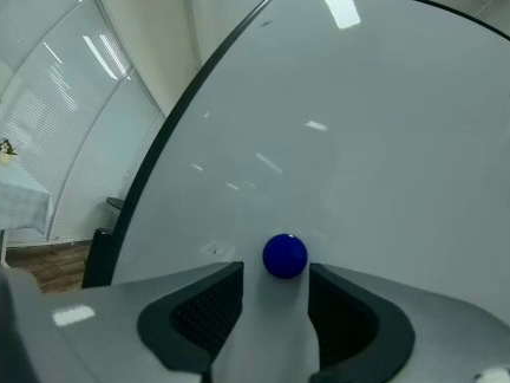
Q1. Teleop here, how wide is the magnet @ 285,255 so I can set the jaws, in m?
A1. 0.030 m

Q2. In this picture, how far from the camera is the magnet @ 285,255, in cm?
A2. 11.1 cm

